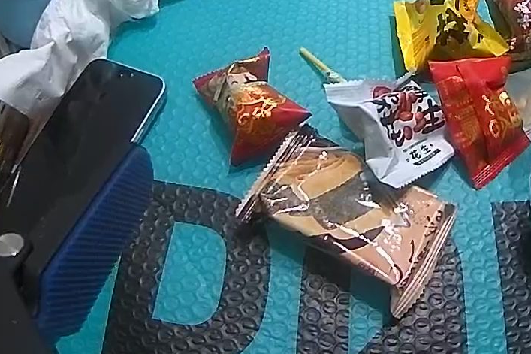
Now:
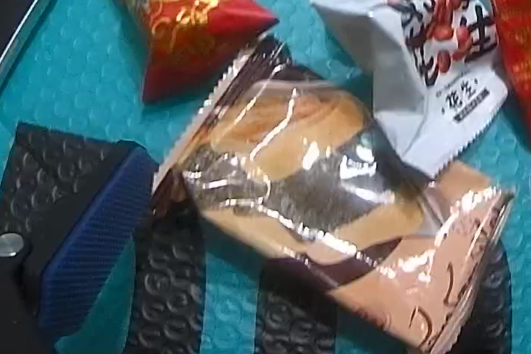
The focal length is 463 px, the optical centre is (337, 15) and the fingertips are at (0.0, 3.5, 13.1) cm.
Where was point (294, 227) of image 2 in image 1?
[323, 221]
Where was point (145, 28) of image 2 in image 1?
[233, 120]
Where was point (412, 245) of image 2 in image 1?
[389, 230]
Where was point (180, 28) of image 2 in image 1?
[255, 119]
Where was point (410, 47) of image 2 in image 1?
[383, 123]
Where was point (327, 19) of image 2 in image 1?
[339, 114]
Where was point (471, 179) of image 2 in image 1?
[423, 195]
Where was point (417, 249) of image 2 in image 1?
[392, 231]
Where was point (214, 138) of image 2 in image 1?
[277, 177]
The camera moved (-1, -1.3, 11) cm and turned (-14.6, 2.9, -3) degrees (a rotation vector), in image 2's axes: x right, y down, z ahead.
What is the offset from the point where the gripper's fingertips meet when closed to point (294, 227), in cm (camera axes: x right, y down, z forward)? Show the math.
Same point in image 1: (323, 221)
Lens distortion: noticeable, but triangulation still works here
Without the rotation = (323, 221) rotated by (14.6, -2.9, 3) degrees = (294, 90)
Shift in y = 90 - 227 = -137 px
Pixels from centre = 90 - 15 = 75 px
Depth = (focal length · move down - pixels from centre · move ahead) / shift = (463 · (-1.3) - 75 · 11) / (-137) = (-601.9 - 825) / (-137) = -1426.9 / (-137) = 10.4 cm
Right of the camera ≈ -1.1 cm
Down from the camera ≈ 5.2 cm
Offset = (right, down, depth) - fingertips = (-1.1, 5.2, 10.4) - (0.0, 3.5, 13.1) = (-1.1, 1.7, -2.7) cm
Would the fingertips close on that exact spot? maybe
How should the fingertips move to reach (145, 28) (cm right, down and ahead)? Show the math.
Same point in image 1: (233, 120)
Lens distortion: too large to triangulate
Depth by eye ≈ 13.8 cm
Right of the camera ≈ -6.1 cm
Down from the camera ≈ 0.4 cm
Offset = (right, down, depth) - fingertips = (-6.1, 0.4, 13.8) - (0.0, 3.5, 13.1) = (-6.1, -3.1, 0.7) cm
Would the fingertips close on that exact spot? no
